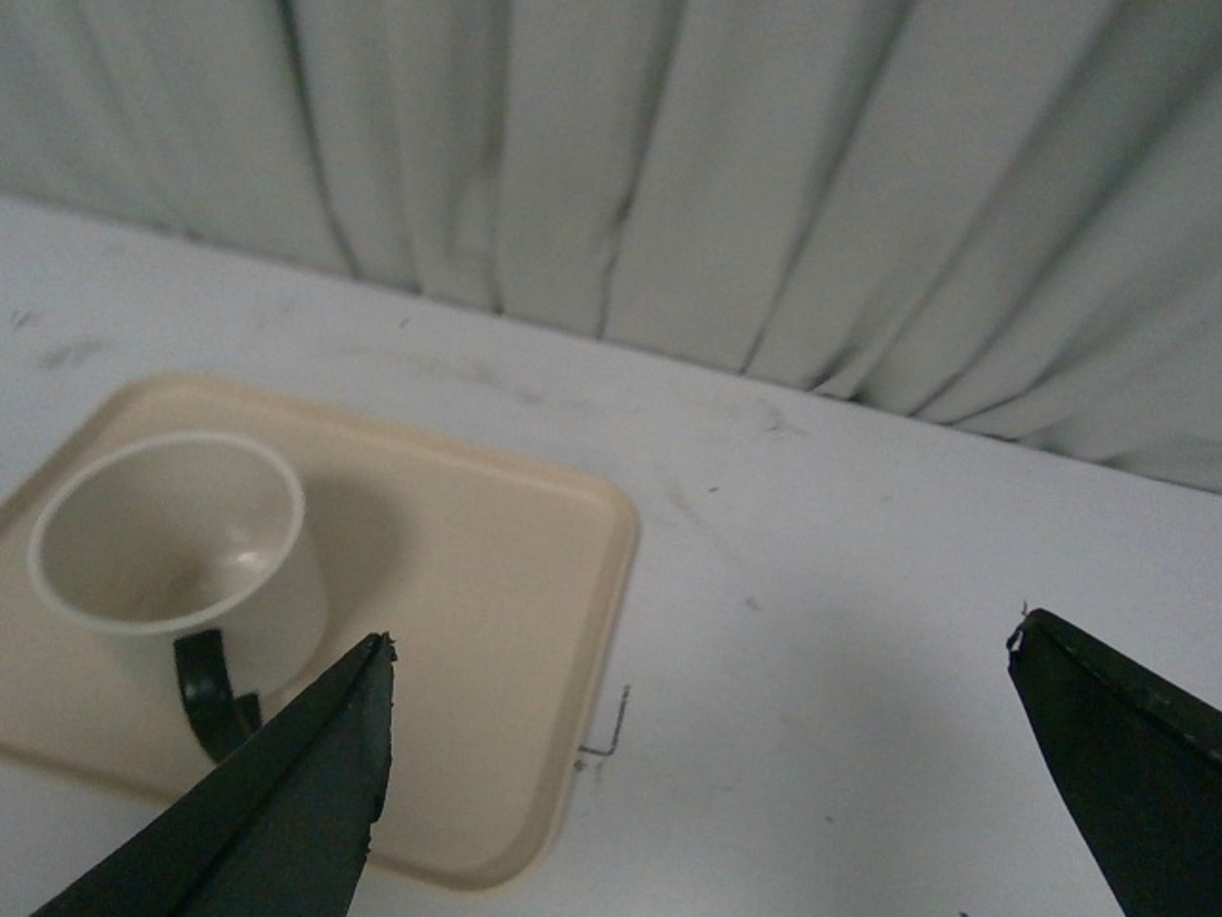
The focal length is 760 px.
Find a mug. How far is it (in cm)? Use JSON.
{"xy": [172, 549], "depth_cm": 35.2}
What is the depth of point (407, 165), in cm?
41.3
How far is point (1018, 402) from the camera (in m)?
0.472
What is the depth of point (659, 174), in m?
0.385
